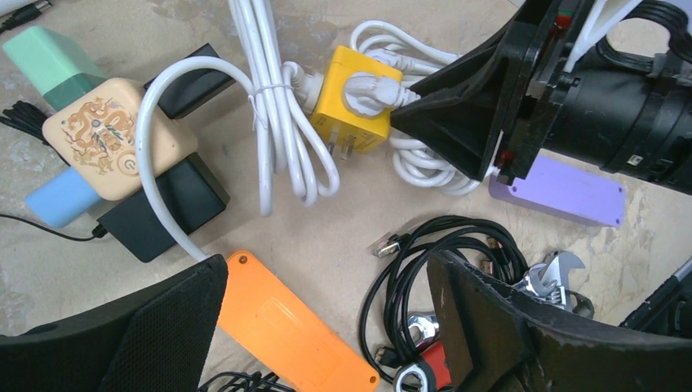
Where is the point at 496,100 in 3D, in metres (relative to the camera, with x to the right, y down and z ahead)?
(0.077, -0.052, 0.185)

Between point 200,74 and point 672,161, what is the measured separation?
0.260 meters

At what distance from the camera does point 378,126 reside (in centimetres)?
27.1

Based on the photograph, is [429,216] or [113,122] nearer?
[113,122]

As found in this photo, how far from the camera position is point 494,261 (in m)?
0.350

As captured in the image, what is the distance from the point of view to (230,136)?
295 mm

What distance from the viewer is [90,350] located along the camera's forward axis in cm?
7.0

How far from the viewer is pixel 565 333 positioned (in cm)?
7.0

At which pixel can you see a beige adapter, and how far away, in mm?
(106, 135), 198 mm

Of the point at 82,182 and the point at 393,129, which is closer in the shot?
the point at 82,182

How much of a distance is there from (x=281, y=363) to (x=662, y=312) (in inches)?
18.21

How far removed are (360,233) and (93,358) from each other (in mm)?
259

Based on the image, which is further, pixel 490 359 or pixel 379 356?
pixel 379 356

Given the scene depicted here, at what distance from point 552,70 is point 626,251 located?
39.4 cm

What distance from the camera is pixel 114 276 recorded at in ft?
0.852

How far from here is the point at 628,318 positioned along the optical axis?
1.374 feet

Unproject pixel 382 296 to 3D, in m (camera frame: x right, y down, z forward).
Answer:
(0.028, 0.089, 0.323)

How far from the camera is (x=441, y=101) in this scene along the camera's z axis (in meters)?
0.211

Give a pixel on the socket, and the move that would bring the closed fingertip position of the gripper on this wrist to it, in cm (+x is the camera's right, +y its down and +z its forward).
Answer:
(351, 114), offset (0.8, -8.8, 11.7)
